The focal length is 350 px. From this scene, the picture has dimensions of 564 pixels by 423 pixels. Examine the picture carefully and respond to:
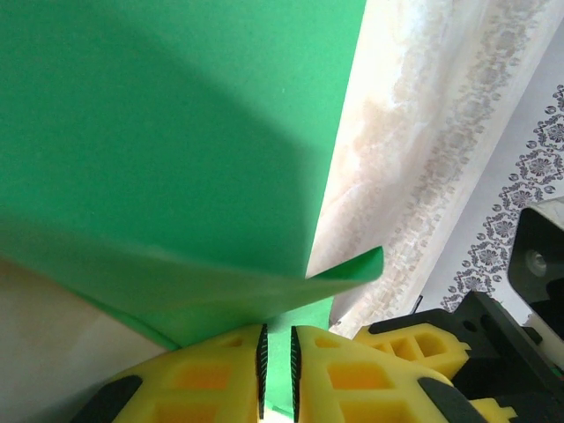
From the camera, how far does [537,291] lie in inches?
5.06

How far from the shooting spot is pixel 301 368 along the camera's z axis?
0.238 ft

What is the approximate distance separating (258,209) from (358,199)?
6.5cm

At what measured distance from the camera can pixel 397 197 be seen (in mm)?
176

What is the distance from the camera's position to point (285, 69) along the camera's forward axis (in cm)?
6.0

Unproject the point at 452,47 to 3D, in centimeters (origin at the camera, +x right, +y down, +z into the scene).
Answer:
(7.2, -6.8, 13.9)

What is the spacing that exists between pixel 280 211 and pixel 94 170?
46 mm

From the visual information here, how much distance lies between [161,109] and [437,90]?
5.51 inches

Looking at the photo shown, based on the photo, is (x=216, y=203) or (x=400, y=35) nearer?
(x=216, y=203)

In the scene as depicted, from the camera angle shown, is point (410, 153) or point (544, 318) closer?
point (544, 318)

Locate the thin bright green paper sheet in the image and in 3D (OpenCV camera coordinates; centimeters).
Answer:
(176, 132), at (-1.4, -1.1, 4.9)

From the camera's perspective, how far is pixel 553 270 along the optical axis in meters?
0.12

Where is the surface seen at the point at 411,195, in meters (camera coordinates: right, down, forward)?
(0.079, -0.011, 0.201)

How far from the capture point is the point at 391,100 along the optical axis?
0.368 feet

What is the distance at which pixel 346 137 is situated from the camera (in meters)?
0.10

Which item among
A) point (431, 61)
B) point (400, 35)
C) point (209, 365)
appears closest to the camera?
point (209, 365)

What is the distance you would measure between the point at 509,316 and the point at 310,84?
151 mm

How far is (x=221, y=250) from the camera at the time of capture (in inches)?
2.71
